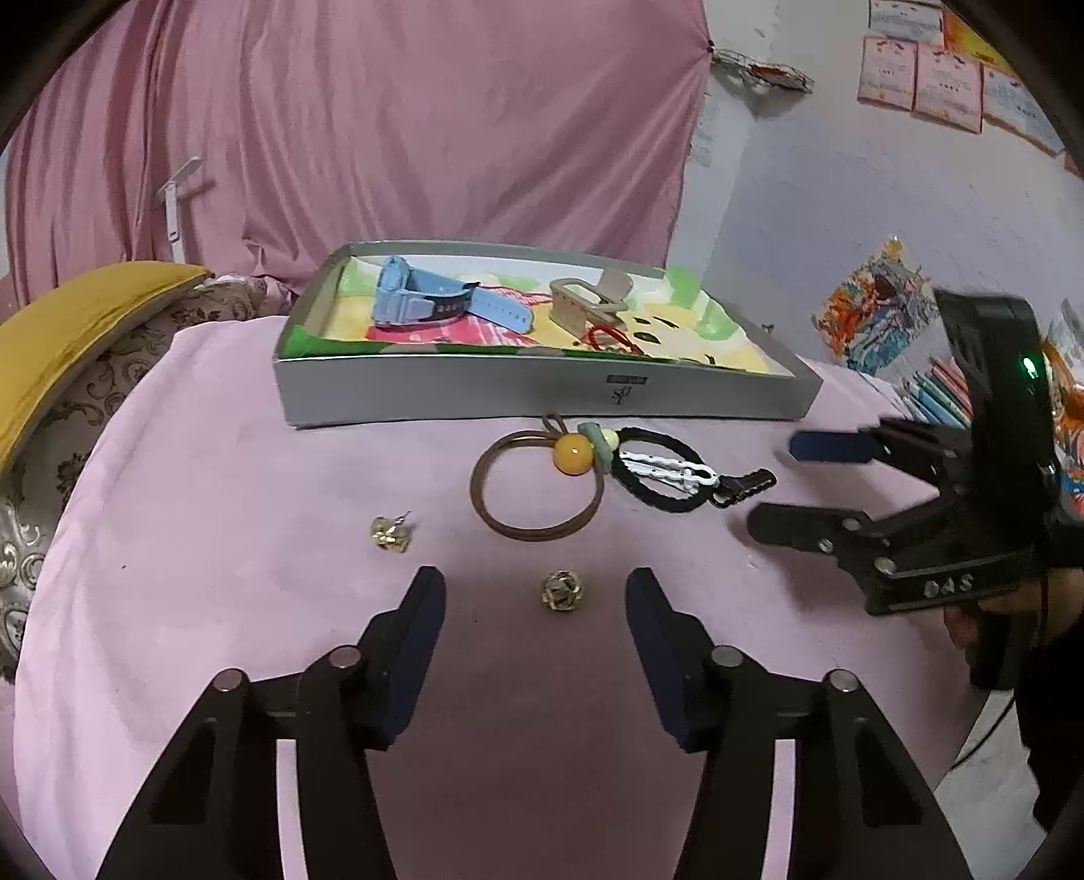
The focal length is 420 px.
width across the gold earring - 0.014 meters
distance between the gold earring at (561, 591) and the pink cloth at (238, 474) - 0.142 meters
